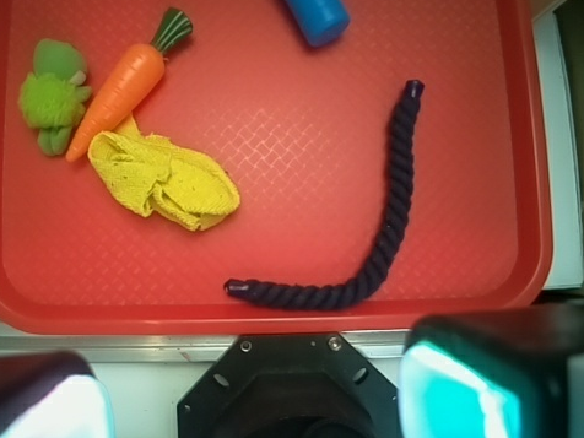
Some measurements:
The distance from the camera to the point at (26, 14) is 27 centimetres.
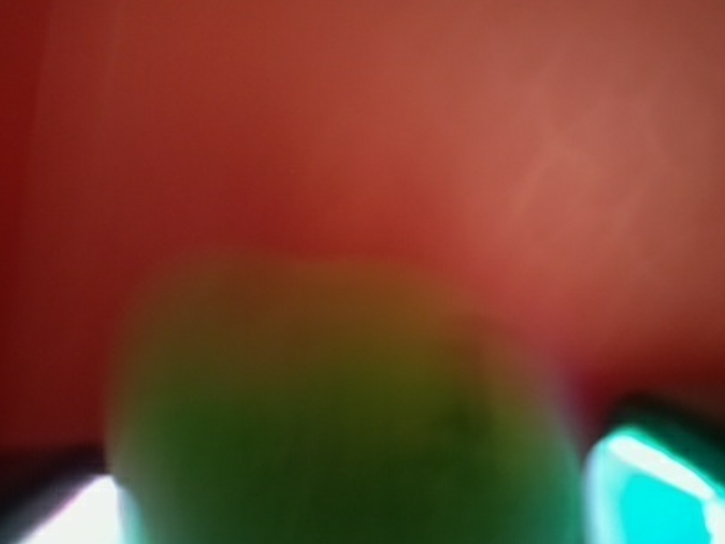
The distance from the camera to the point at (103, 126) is 7 centimetres.
